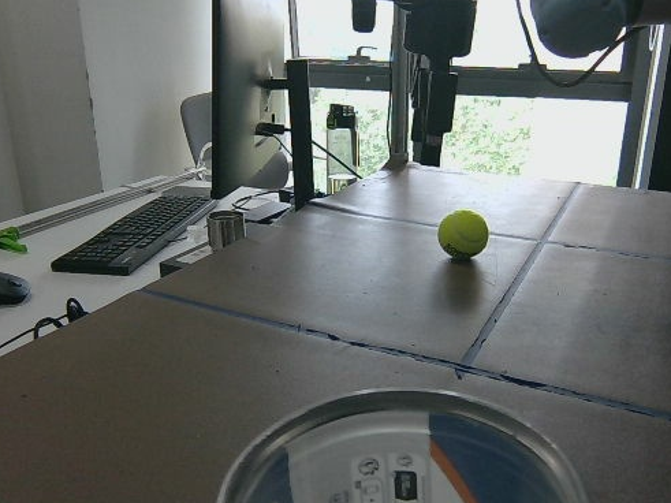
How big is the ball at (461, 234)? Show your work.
True size ≈ 6.6 cm
Opposite edges: (440, 245), (486, 223)
Size in pixels = √((486 − 440)² + (245 − 223)²) = 51 px
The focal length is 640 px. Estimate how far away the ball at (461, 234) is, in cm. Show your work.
Distance = focal length × true size / size in pixels = 640 × 6.6 / 51 = 82.8 cm
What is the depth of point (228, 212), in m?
1.008
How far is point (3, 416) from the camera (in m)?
0.516
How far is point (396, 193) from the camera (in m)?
1.194
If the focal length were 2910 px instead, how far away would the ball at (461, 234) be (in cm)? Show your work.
Distance = focal length × true size / size in pixels = 2910 × 6.6 / 51 = 376.6 cm
